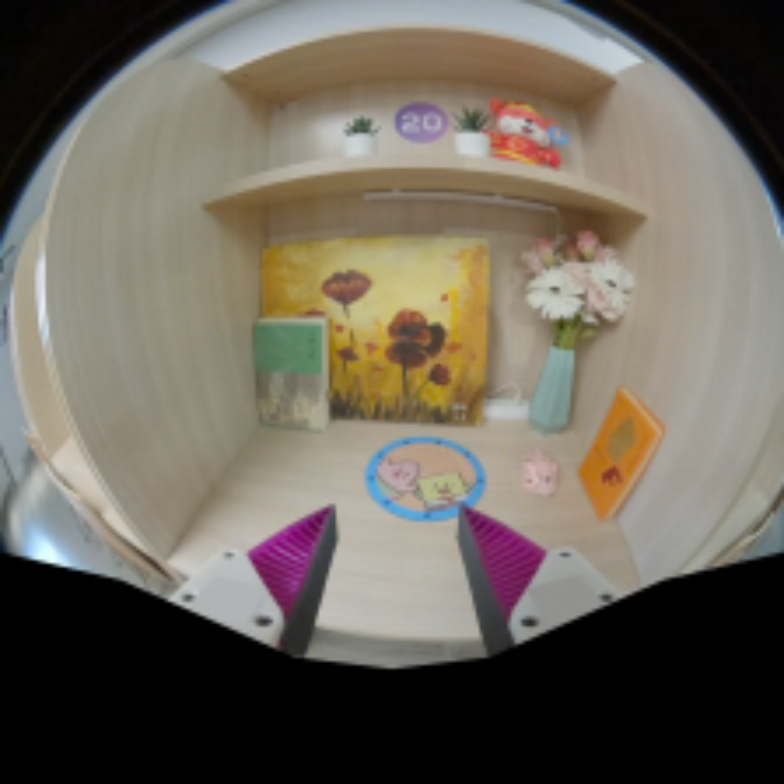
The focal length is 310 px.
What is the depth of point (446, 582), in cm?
34.6
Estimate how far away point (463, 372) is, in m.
0.622
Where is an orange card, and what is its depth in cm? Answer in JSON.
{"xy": [621, 449], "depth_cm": 37.9}
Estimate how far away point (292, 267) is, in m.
0.615
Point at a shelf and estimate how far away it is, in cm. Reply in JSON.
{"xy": [421, 169], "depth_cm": 34.2}
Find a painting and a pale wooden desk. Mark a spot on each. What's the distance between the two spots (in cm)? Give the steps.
Painting: at (379, 323), depth ≈ 62.2 cm
Pale wooden desk: at (211, 509), depth ≈ 44.6 cm
Difference in the image plane ≈ 45.8 cm
Depth difference = 62.2 − 44.6 = 17.6 cm
Distance = √(difference in the image plane² + depth difference²) = √(45.8² + 17.6²) = 49.1 cm
